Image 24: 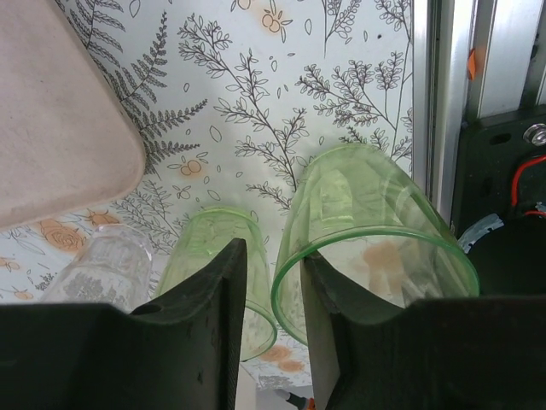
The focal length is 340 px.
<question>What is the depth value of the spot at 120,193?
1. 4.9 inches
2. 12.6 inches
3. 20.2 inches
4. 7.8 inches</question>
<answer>4.</answer>
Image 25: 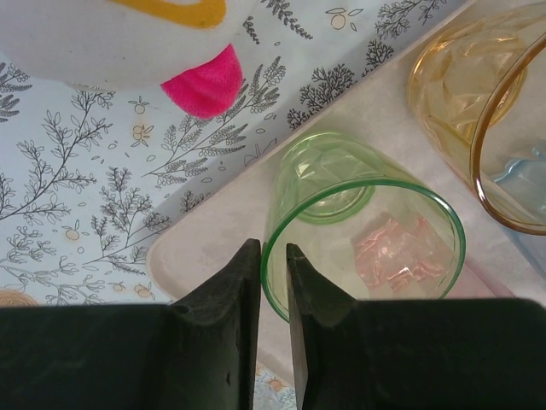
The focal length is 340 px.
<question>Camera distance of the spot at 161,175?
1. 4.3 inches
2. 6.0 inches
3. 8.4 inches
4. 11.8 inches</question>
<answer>3.</answer>
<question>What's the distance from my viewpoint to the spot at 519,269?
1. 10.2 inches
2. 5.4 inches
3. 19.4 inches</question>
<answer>1.</answer>
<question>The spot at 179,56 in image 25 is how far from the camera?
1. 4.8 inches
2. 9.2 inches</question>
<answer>1.</answer>
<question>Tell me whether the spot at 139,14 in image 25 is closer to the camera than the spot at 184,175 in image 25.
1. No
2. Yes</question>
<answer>2.</answer>
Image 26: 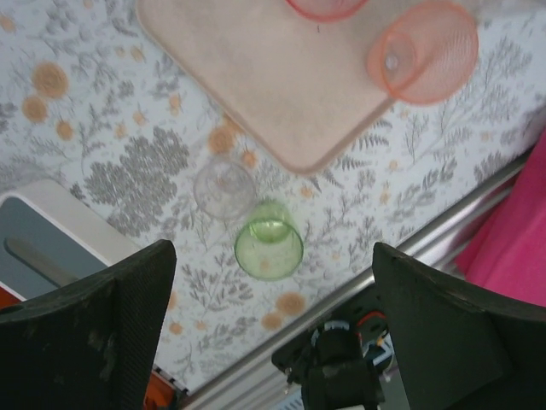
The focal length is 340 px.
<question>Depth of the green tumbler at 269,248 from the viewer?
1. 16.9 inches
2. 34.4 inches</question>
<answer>1.</answer>
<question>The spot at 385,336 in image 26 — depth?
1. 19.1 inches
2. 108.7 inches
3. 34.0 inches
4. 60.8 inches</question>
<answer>1.</answer>
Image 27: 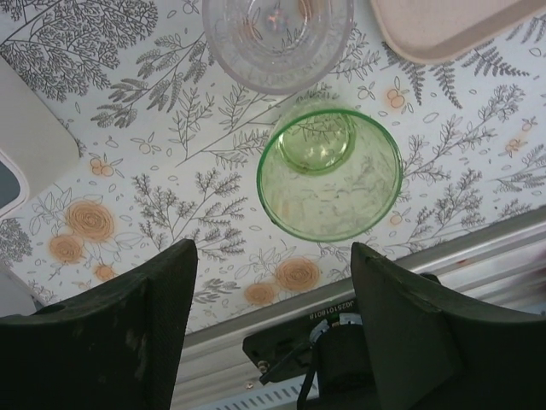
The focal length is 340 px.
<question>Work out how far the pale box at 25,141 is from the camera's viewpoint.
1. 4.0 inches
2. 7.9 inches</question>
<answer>2.</answer>
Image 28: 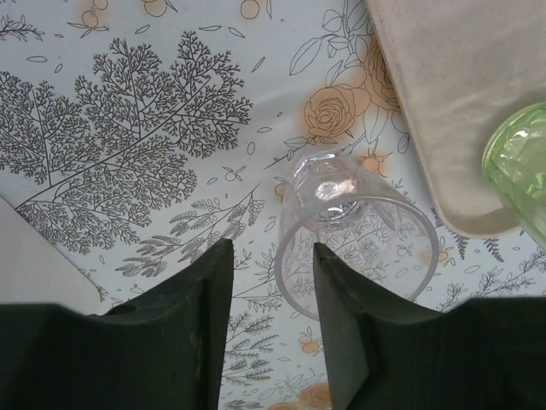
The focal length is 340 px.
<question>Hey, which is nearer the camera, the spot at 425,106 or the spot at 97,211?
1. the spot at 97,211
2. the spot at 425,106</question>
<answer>2.</answer>
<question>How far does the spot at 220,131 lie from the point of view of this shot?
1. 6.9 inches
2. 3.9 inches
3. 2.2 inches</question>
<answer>1.</answer>
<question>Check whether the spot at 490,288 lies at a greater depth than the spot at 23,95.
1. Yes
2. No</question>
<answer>1.</answer>
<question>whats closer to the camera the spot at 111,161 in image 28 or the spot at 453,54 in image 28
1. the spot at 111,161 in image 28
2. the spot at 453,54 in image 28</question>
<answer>2.</answer>
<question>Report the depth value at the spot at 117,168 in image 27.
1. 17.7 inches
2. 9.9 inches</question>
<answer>2.</answer>
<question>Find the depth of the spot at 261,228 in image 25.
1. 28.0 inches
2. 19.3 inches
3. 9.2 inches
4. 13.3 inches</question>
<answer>3.</answer>
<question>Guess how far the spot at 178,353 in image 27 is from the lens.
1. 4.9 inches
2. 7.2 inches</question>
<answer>1.</answer>
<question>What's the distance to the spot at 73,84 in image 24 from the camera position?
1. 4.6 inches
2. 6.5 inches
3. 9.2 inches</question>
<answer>2.</answer>
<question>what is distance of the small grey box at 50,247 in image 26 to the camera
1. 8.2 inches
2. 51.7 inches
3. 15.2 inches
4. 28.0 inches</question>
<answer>3.</answer>
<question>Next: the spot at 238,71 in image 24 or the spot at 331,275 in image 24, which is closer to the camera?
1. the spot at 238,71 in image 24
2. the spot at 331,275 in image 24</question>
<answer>2.</answer>
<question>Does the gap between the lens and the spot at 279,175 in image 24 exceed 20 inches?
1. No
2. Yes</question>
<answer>1.</answer>
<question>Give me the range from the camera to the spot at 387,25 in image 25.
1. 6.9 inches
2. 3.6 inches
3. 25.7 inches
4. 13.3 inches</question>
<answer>1.</answer>
